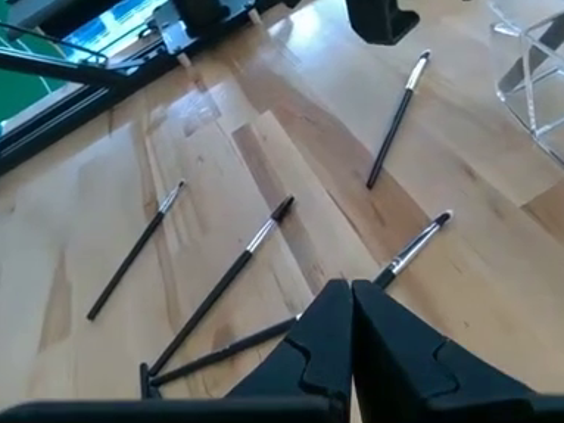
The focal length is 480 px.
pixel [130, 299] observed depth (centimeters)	37.1
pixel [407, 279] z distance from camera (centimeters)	27.5
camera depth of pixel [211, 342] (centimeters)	30.9
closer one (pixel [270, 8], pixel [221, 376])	pixel [221, 376]
